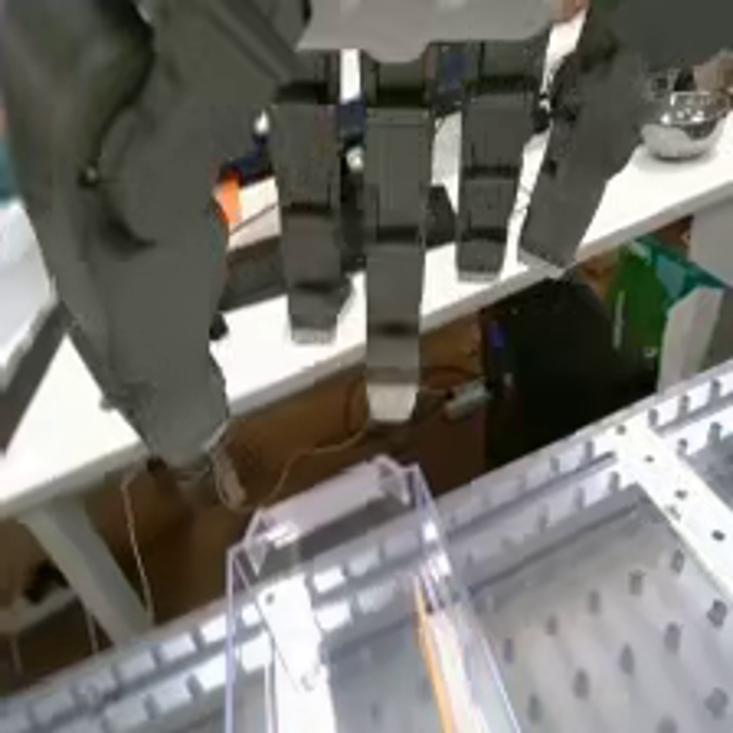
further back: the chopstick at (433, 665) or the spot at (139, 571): The spot at (139, 571).
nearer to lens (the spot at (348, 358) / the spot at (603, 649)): The spot at (603, 649).
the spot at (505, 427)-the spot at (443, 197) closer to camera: The spot at (443, 197).
